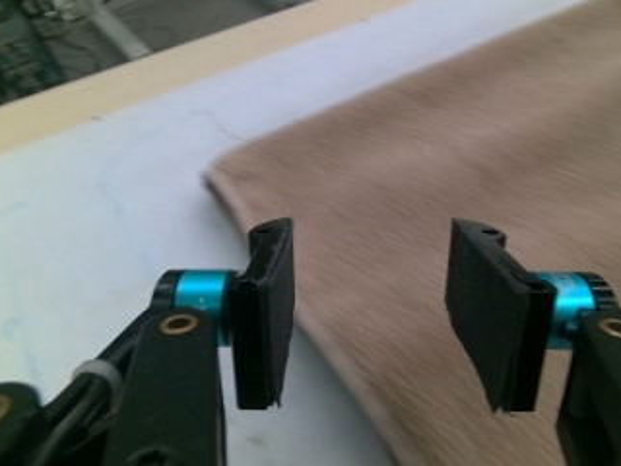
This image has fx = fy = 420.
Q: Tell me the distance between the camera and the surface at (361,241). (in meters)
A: Roughly 0.193 m
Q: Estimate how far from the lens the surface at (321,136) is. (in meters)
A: Roughly 0.222 m
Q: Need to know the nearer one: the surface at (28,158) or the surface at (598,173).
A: The surface at (598,173)
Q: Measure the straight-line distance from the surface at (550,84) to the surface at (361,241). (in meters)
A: Roughly 0.154 m
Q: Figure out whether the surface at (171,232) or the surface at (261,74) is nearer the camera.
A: The surface at (171,232)
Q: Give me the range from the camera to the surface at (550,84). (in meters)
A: Roughly 0.238 m
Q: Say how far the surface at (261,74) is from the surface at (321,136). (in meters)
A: Roughly 0.085 m
